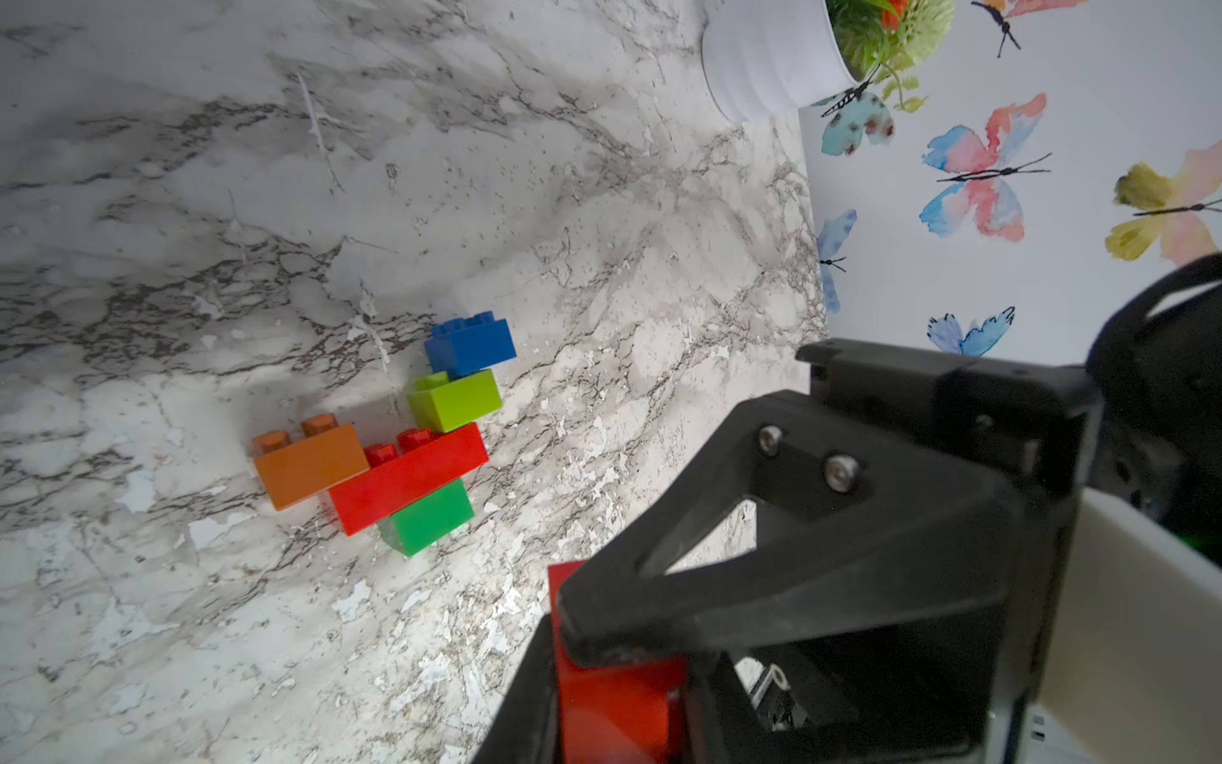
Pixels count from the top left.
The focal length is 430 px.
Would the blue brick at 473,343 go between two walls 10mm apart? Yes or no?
no
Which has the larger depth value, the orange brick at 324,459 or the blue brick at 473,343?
the blue brick
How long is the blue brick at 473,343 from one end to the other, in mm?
41mm
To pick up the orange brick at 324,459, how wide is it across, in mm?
19mm
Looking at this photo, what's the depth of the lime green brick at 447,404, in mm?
196mm
